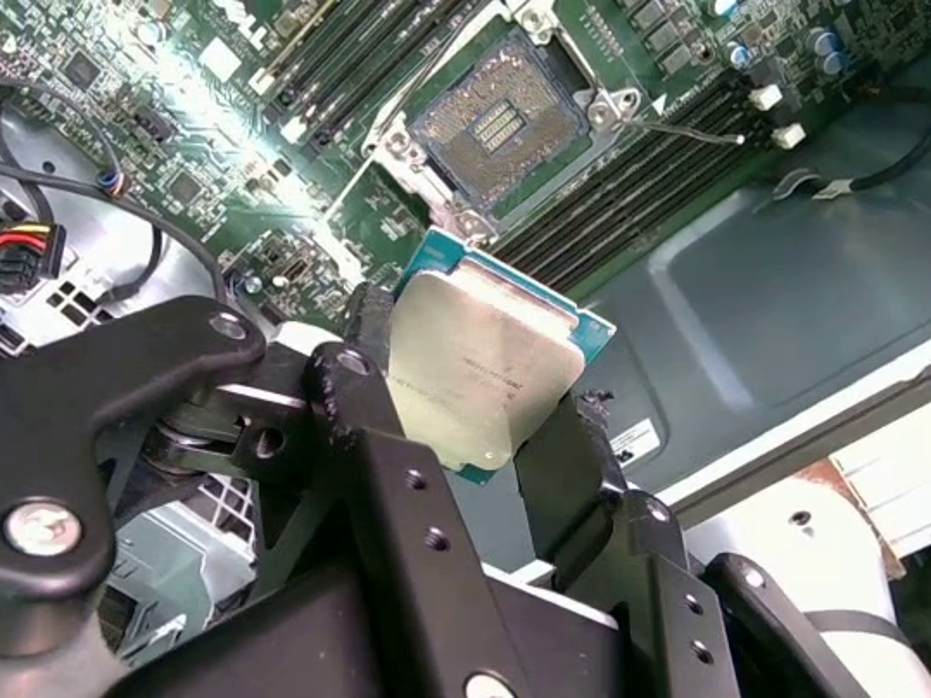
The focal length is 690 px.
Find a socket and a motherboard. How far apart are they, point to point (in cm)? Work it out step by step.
Socket: pixel (505, 125), depth ≈ 28.6 cm
Motherboard: pixel (218, 102), depth ≈ 28.5 cm
Gap across the image ≈ 12.1 cm
Depth gap = 28.6 - 28.5 = 0.1 cm
Distance = √(gap across the image² + depth gap²) = √(12.1² + 0.1²) = 12.1 cm
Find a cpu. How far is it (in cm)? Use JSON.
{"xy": [486, 370], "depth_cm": 14.8}
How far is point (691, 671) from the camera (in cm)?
8.1
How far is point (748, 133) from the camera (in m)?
0.286
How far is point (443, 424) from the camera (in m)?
0.156
